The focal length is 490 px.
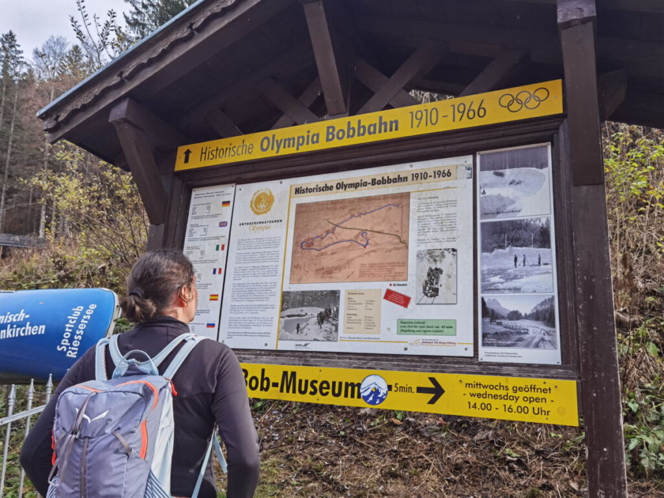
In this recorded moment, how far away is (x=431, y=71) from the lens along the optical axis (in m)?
4.01

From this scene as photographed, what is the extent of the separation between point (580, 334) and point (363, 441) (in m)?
3.33

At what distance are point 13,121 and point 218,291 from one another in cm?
3076

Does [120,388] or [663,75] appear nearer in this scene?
[120,388]

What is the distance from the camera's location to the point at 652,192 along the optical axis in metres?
5.88

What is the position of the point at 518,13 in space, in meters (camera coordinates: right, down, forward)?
(1.17, -1.48, 3.08)

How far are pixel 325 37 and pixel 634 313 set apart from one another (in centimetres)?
471

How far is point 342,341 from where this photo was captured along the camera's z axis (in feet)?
10.4

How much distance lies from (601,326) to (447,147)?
141cm

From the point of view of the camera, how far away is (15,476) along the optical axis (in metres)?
5.27

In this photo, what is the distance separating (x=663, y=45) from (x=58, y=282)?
416 inches

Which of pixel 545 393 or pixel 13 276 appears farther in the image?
pixel 13 276

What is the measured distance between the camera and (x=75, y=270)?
34.3 ft

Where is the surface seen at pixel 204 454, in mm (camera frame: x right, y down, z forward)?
(-420, 679, 1614)

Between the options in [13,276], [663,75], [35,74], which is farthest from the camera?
[35,74]

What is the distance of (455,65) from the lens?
385cm

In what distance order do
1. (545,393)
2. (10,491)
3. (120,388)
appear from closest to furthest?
(120,388)
(545,393)
(10,491)

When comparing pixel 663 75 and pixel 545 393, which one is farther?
pixel 663 75

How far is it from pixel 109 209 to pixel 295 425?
6.42 meters

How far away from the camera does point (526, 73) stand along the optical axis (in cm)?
356

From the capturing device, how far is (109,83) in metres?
3.73

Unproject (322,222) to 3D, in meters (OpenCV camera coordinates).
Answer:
(-0.07, -0.19, 3.52)

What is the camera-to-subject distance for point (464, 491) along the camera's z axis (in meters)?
4.38
